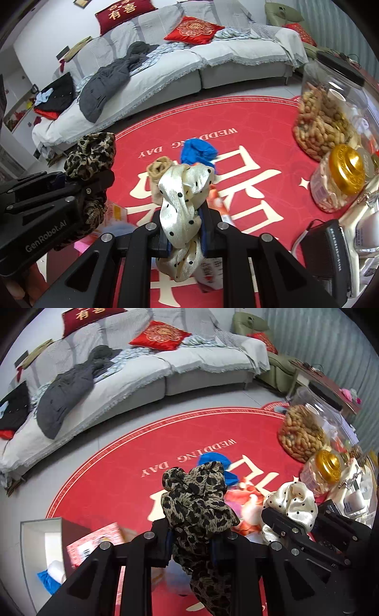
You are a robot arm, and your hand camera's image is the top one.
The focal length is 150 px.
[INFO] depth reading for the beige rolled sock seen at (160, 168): 24.4 cm
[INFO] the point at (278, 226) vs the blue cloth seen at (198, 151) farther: the blue cloth seen at (198, 151)
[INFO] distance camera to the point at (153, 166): 24.7 cm
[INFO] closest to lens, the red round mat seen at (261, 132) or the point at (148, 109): the red round mat seen at (261, 132)
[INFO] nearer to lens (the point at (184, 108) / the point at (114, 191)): the point at (114, 191)
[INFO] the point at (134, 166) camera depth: 34.5 cm
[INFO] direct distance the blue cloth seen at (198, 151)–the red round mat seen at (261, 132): 16.2 cm
